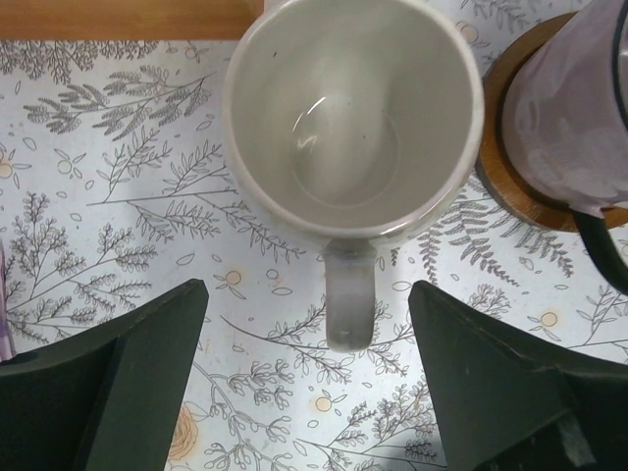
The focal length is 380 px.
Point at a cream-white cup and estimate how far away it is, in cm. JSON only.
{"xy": [351, 113], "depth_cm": 19.0}
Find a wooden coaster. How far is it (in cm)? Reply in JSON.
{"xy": [510, 186], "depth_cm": 19.2}
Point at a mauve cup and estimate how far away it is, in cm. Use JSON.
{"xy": [574, 108], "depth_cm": 12.8}
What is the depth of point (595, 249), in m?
0.17
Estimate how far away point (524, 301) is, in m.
0.21
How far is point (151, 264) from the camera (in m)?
0.22
